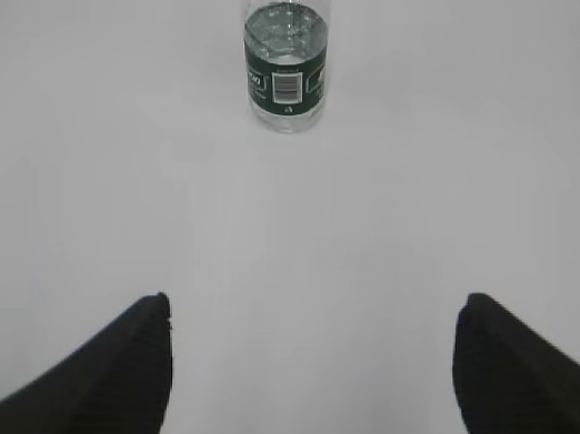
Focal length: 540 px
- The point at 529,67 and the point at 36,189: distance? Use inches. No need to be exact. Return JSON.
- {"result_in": 16}
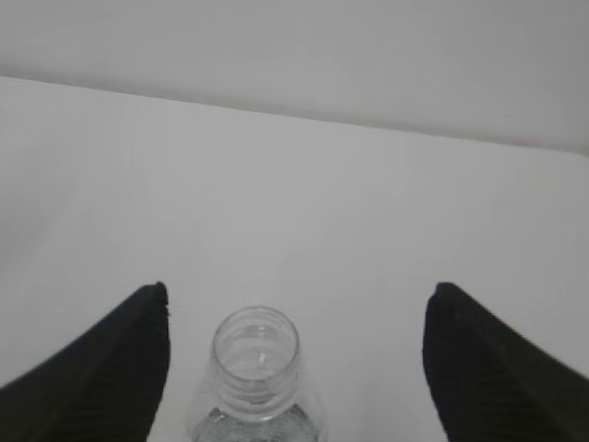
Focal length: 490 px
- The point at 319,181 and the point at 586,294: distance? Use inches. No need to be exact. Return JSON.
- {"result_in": 10}
